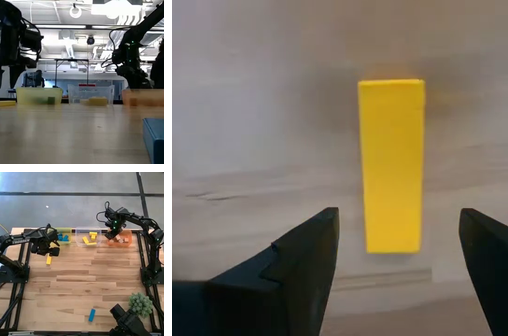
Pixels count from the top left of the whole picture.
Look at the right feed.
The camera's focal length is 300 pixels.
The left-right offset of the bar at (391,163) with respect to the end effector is 0.004 m left.
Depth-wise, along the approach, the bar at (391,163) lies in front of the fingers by 0.040 m.
